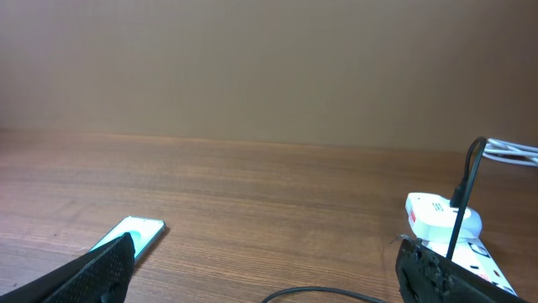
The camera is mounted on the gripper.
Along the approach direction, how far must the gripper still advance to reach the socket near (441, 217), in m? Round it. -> 0.18 m.
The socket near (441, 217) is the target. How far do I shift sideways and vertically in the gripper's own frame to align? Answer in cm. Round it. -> It's 20 cm right and 13 cm down.
